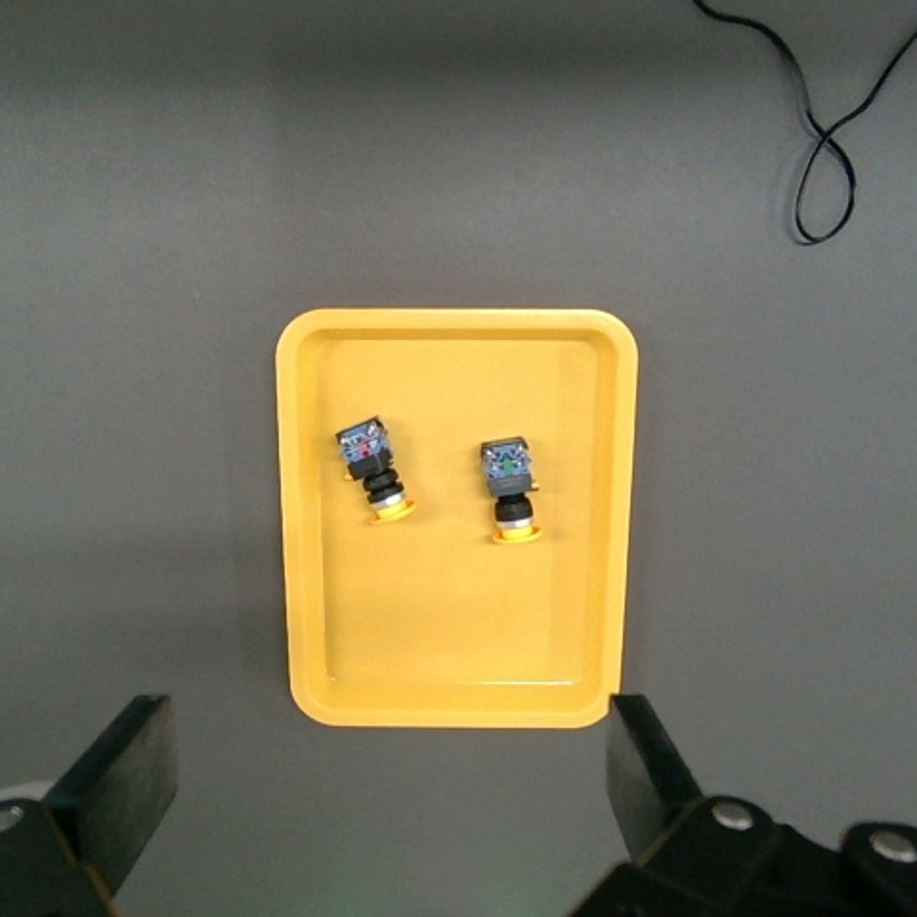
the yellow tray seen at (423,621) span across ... 10.4 inches
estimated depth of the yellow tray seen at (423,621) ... 24.1 inches
